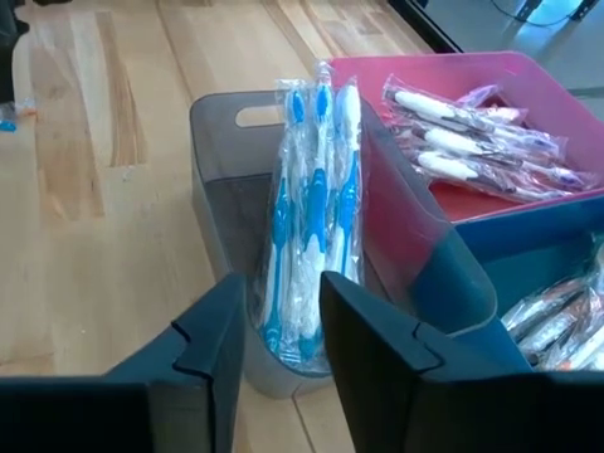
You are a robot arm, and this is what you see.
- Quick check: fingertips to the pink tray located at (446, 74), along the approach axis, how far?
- 353 millimeters.
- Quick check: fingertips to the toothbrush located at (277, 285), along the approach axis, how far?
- 126 millimeters.
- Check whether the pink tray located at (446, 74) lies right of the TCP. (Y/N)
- Y.
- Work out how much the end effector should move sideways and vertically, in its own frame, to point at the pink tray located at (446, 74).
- Right by 188 millimeters, up by 51 millimeters.
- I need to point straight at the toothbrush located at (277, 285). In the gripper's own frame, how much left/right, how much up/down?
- Right by 4 millimeters, down by 67 millimeters.
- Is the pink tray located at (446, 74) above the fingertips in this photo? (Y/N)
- Y.
